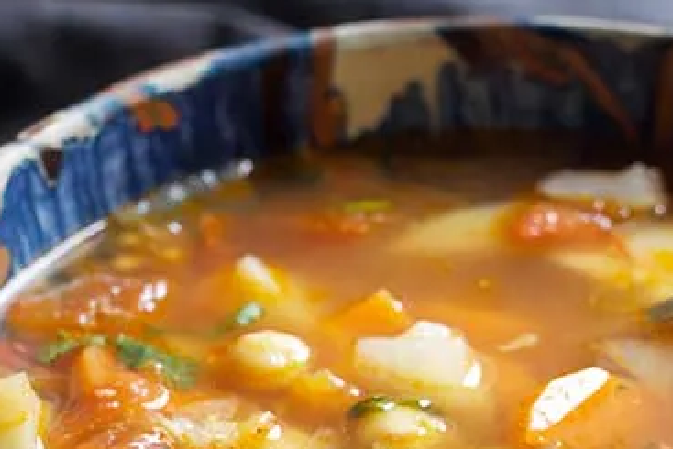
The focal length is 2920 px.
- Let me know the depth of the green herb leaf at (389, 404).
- about 15 in
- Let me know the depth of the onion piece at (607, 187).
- about 17 in
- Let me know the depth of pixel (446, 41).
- about 17 in
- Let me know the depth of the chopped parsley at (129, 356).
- about 15 in
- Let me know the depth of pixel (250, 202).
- about 17 in
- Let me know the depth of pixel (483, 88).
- about 17 in
